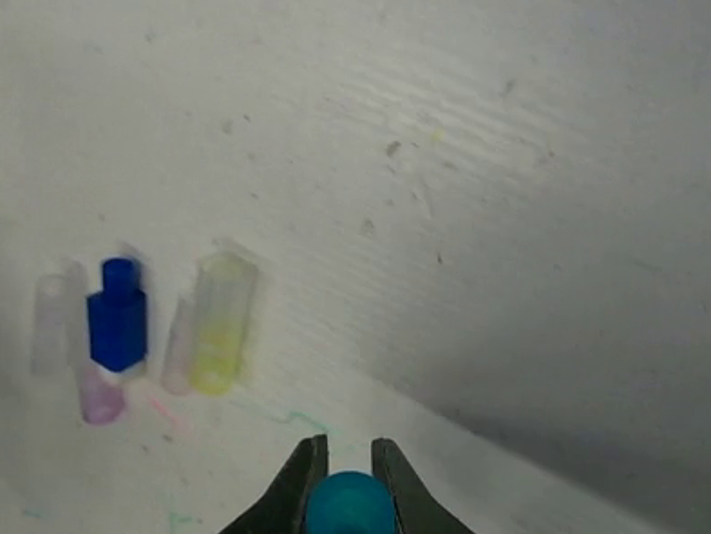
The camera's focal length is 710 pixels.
Which has the lower depth value, the point at <541, 185> or the blue-ended pen seen at <350, 525>? Answer in a sentence. -> The blue-ended pen seen at <350, 525> is closer.
I'd like the distance from the camera to the point at <646, 239>. Tell me briefly. -> Maybe 4.8 in.
From the camera, how far is the point at <541, 379>? Tell me briefly. -> Around 5.6 in.
The point at <444, 438> is less than 3 in from camera, true? -> nope
How far would I have to move to get from the blue-ended pen seen at <350, 525> to the point at <400, 480> in a straight line? Tell me briefly. -> About 0.8 in.
Tell me how far into the scene the point at <503, 252> sits, measured from the camera. Answer in a sentence. -> That's 5.4 in.
How far apart are the point at <444, 438> and the point at <646, 239> in real space, point to point? Tell me briefly. -> Just about 2.6 in.
